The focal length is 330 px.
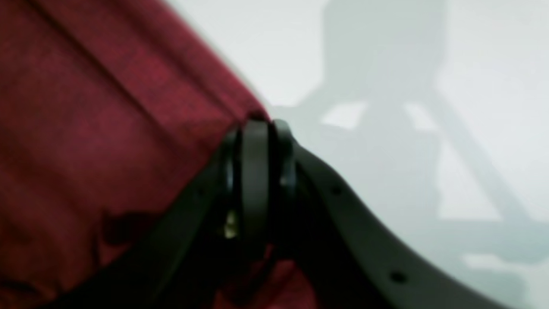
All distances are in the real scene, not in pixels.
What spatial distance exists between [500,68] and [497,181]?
4.0cm

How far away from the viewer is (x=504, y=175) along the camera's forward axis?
4.76 inches

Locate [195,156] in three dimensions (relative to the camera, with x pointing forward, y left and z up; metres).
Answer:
(0.116, 0.028, -0.001)

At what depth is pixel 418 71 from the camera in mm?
116

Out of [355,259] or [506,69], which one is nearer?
[355,259]

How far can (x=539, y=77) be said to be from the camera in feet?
0.376

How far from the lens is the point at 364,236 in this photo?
6.9cm

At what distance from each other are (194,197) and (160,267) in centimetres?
2.3

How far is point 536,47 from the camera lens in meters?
0.113

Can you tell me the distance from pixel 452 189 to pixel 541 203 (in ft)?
0.108

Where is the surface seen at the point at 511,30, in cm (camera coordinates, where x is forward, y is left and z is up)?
(11.3, -8.1, 4.2)

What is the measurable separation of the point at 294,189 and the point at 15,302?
4.71 inches

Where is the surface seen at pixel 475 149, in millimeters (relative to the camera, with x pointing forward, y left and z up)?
(120, -72, 2)

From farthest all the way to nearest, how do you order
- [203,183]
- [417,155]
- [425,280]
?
[417,155], [203,183], [425,280]

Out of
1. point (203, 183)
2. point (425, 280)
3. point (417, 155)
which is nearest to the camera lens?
point (425, 280)

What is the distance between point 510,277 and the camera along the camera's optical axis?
0.127 m

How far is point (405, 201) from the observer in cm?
12.3

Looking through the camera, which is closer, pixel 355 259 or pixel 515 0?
pixel 355 259

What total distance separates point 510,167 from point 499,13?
0.054 m

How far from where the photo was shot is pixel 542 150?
0.390 ft

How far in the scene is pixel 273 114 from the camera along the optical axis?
0.120 meters

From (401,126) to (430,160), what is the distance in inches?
0.66

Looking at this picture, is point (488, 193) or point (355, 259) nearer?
point (355, 259)
